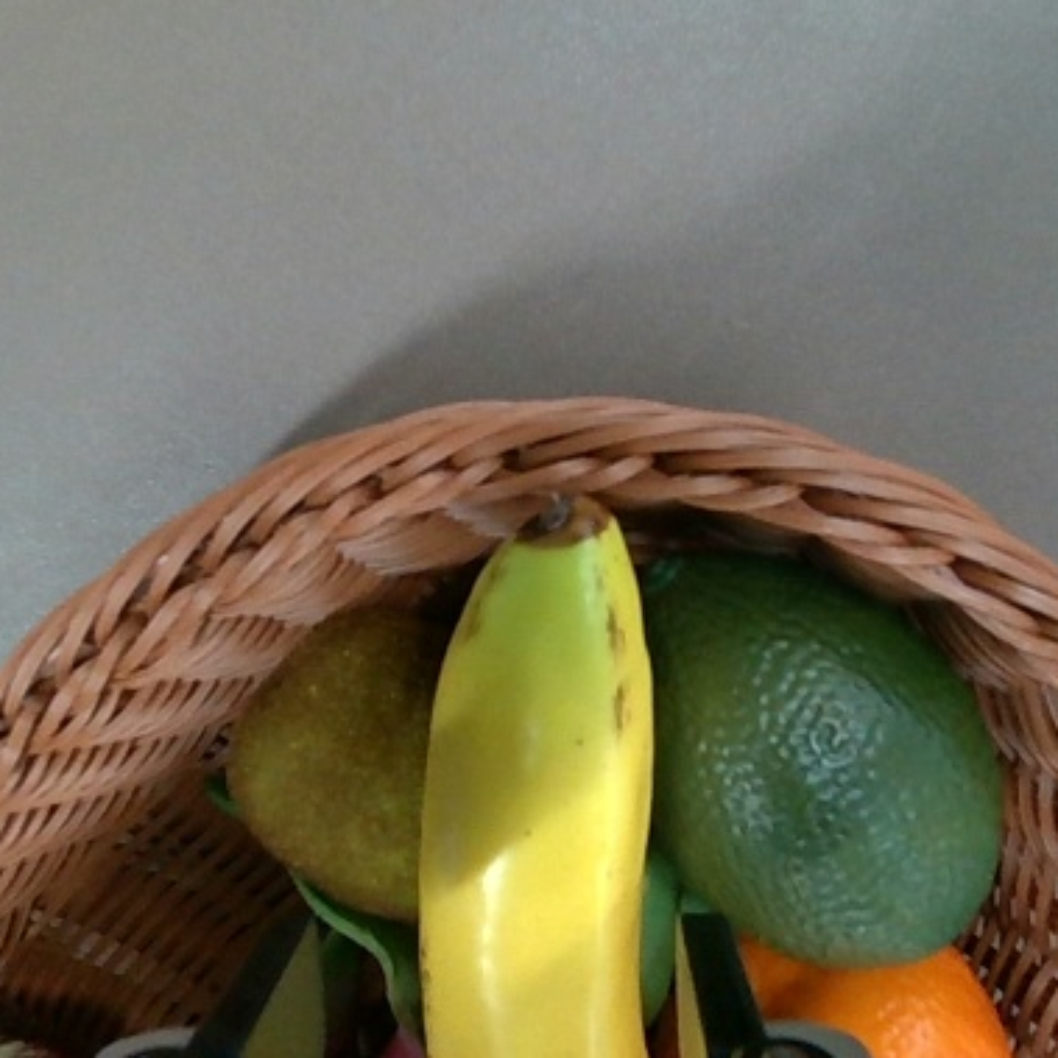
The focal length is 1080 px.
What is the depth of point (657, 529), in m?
0.188
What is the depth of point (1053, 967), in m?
0.220
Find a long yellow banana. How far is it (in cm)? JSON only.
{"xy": [529, 875], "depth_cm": 15.5}
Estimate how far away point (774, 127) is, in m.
0.215
